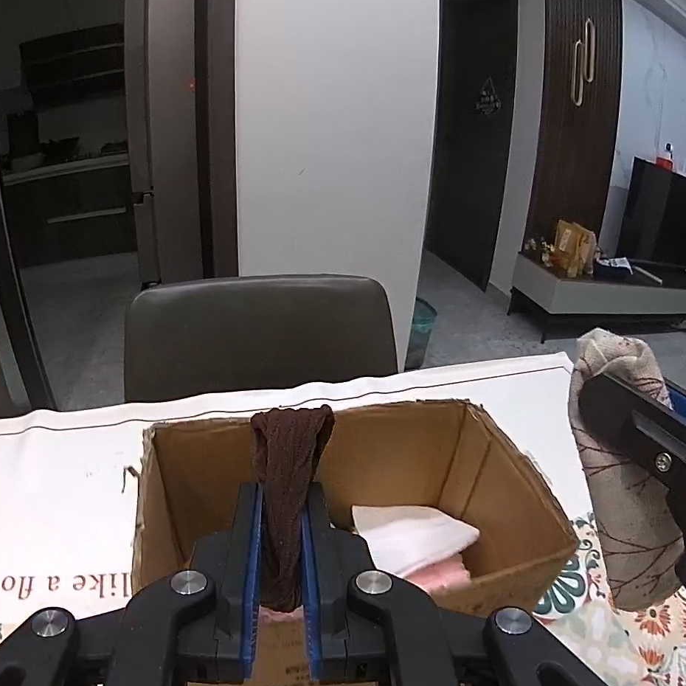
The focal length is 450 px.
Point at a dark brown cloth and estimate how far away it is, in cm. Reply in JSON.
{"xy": [290, 439], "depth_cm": 11.9}
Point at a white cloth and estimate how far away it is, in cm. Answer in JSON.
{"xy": [409, 540], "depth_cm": 31.5}
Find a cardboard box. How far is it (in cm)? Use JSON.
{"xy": [446, 456], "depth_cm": 34.1}
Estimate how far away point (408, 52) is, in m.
1.015
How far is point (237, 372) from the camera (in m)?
0.611
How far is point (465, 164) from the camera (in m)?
2.755
